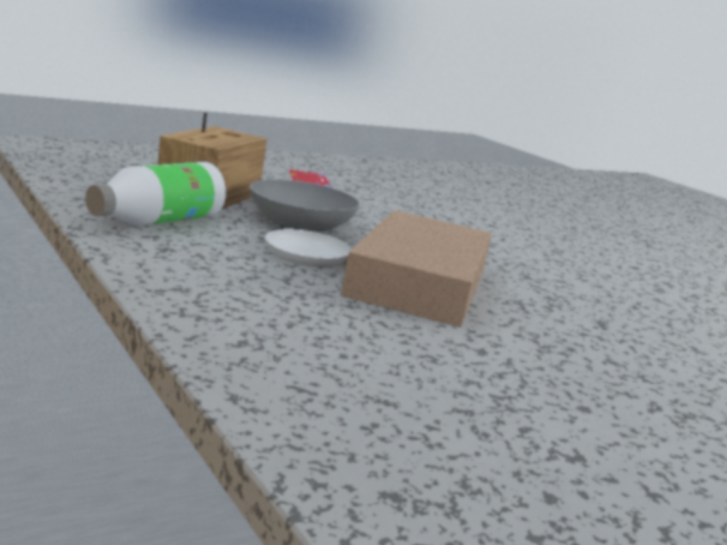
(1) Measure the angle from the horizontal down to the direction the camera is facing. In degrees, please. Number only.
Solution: 18
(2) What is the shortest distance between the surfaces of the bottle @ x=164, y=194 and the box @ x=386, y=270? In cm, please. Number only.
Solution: 16.9
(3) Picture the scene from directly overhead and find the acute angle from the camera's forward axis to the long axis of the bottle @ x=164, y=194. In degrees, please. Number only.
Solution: 33
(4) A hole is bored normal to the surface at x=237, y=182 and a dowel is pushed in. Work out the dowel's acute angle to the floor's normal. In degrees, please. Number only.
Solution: 90
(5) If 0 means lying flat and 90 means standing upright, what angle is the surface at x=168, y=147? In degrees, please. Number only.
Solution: 90
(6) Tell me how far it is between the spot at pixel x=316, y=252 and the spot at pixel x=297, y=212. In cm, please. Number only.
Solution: 6.3
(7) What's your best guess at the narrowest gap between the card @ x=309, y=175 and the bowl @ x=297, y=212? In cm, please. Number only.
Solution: 13.5
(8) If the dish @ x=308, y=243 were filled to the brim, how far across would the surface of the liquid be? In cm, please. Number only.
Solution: 8.4
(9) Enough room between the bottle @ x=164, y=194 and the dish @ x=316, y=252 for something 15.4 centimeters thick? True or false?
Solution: False.
